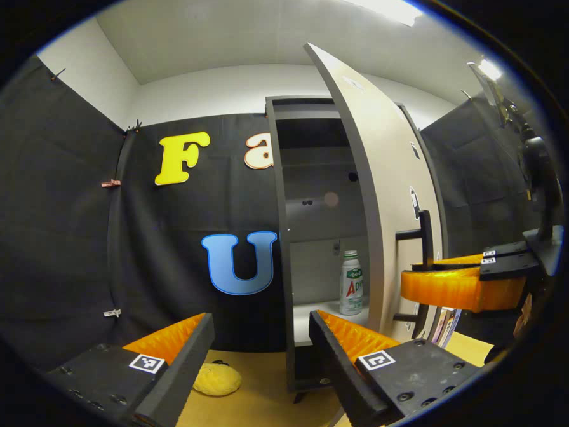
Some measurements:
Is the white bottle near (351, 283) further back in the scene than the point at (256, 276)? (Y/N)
N
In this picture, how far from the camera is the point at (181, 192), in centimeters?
87.1 cm
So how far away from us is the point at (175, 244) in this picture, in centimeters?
81.0 cm
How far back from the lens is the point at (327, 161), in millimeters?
745 mm
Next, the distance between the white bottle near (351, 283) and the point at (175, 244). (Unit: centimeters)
74.2 cm
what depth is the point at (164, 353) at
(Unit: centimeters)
7.0 cm
